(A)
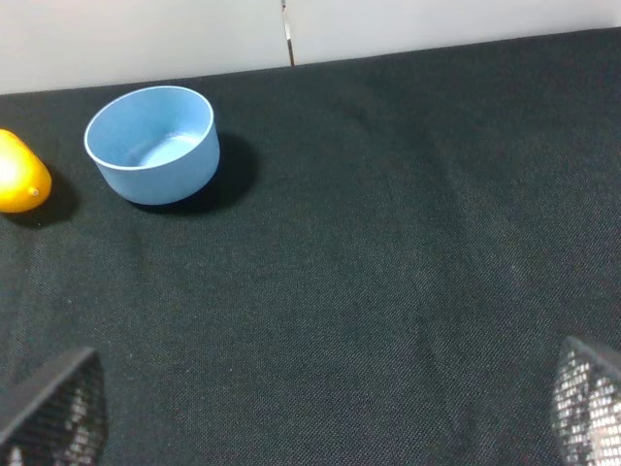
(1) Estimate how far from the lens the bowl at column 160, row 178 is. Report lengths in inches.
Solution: approximately 19 inches
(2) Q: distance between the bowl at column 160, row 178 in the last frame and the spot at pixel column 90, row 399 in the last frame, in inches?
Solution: approximately 15 inches
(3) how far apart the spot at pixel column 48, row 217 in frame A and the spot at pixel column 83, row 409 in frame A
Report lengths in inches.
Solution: approximately 19 inches
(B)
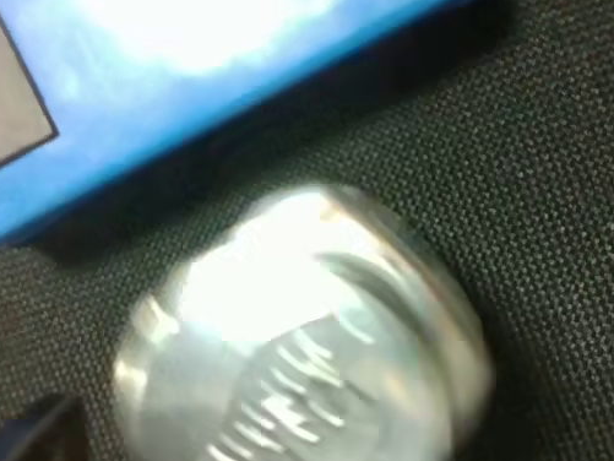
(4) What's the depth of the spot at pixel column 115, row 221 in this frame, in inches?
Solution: approximately 6 inches
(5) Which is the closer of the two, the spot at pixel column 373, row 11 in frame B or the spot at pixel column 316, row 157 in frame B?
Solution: the spot at pixel column 373, row 11 in frame B
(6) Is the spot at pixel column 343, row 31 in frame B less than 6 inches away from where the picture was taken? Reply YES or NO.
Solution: YES
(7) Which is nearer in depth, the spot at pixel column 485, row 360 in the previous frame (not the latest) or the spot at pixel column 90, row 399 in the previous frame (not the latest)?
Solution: the spot at pixel column 90, row 399 in the previous frame (not the latest)
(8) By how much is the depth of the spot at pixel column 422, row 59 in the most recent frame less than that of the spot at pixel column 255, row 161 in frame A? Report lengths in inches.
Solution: 16 inches
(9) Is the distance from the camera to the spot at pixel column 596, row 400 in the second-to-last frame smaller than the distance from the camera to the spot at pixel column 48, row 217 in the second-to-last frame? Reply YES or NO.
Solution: YES
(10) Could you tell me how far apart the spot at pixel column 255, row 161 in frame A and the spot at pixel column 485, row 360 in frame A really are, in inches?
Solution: approximately 11 inches
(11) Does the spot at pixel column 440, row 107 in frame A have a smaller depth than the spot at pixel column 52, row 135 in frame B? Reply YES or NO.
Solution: NO
